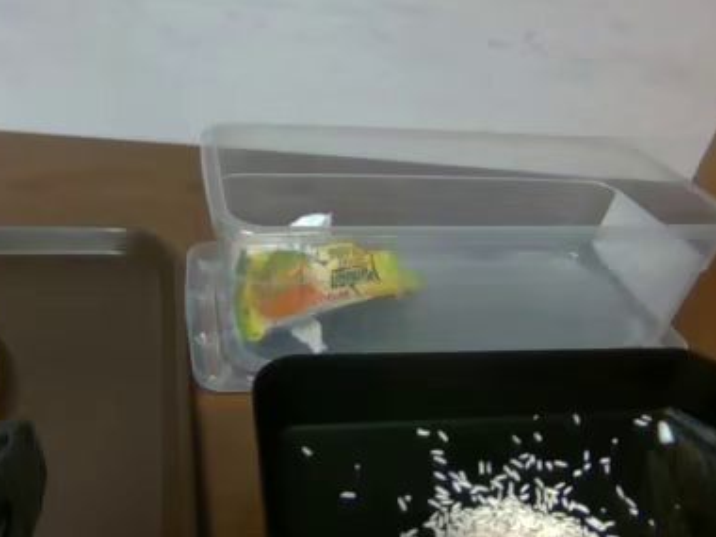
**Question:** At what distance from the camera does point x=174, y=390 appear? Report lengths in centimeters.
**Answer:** 31.9 cm from the camera.

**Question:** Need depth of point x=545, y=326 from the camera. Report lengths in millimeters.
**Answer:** Roughly 388 mm from the viewpoint.

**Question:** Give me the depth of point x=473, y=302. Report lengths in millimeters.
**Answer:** It's about 366 mm away.

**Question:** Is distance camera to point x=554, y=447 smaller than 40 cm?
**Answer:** yes

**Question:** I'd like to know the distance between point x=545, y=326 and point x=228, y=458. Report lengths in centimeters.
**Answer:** Just about 20.9 cm.

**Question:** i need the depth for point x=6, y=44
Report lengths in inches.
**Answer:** Maybe 20.2 in.

